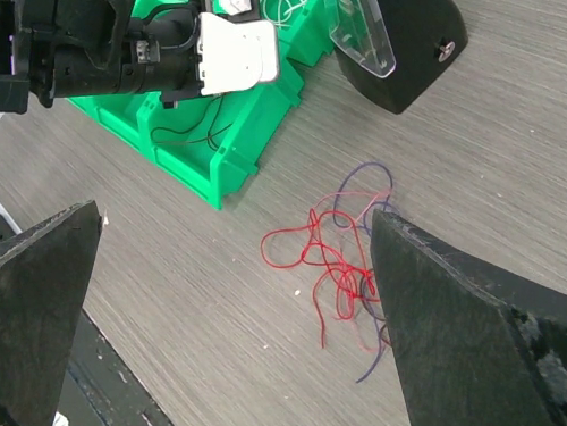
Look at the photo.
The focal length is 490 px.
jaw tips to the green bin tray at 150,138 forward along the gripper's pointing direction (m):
0.29
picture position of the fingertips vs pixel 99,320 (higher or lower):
higher
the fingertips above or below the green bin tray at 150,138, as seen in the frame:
below
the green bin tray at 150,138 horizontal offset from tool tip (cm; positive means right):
-10
